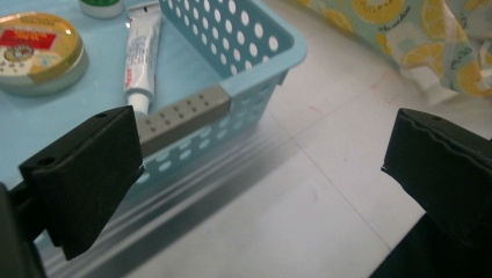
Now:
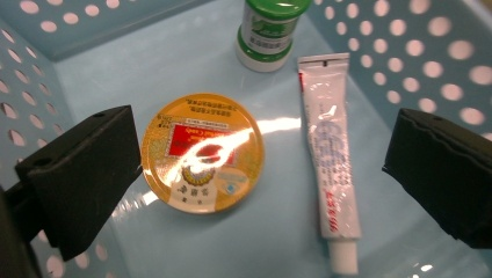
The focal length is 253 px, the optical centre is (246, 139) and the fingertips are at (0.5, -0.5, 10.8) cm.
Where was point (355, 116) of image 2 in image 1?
[171, 42]
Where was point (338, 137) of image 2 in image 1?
[143, 41]
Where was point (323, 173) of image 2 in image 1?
[128, 60]
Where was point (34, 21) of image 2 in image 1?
out of view
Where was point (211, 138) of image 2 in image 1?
[35, 36]
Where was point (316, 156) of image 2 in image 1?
[127, 55]
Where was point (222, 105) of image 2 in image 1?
[48, 19]
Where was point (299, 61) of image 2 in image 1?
[128, 9]
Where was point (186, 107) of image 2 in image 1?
[17, 20]
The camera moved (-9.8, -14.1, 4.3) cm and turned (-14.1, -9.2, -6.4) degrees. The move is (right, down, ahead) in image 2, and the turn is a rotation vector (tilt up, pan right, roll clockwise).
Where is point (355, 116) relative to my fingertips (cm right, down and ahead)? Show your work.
Same point in image 1: (171, 42)
Lens distortion: small
With the camera's turn undone = (171, 42) rotated by (14.1, 9.2, 6.4) degrees = (222, -40)
Parallax in y = -40 - 116 = -156 px
Pixels from centre = -40 - 139 = -179 px
Depth = (focal length × move down - pixels from centre × move ahead) / parallax = (253 × (-14.1) - (-179) × 4.3) / (-156) = (-3567.3 - (-769.7)) / (-156) = -2797.6 / (-156) = 17.9 cm
Right of the camera = (x - centre x) × depth / focal length = (355 - 246) × 17.9 / 253 = 7.7 cm
Down from the camera = (y - centre y) × depth / focal length = (116 - 139) × 17.9 / 253 = -1.6 cm
From the fingertips = (right, down, depth) - fingertips = (7.7, -1.6, 17.9) - (0.5, -0.5, 10.8) = (7.2, -1.1, 7.1) cm
Between the fingers? no
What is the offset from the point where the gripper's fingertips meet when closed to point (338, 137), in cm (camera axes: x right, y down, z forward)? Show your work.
Same point in image 1: (143, 41)
Lens distortion: small
With the camera's turn undone = (143, 41) rotated by (14.1, 9.2, 6.4) degrees = (193, -43)
Parallax in y = -43 - 137 = -180 px
Pixels from centre = -43 - 139 = -182 px
Depth = (focal length × move down - pixels from centre × move ahead) / parallax = (253 × (-14.1) - (-182) × 4.3) / (-180) = (-3567.3 - (-782.6)) / (-180) = -2784.7 / (-180) = 15.5 cm
Right of the camera = (x - centre x) × depth / focal length = (338 - 246) × 15.5 / 253 = 5.6 cm
Down from the camera = (y - centre y) × depth / focal length = (137 - 139) × 15.5 / 253 = -0.1 cm
From the fingertips = (right, down, depth) - fingertips = (5.6, -0.1, 15.5) - (0.5, -0.5, 10.8) = (5.1, 0.4, 4.7) cm
Between the fingers? no
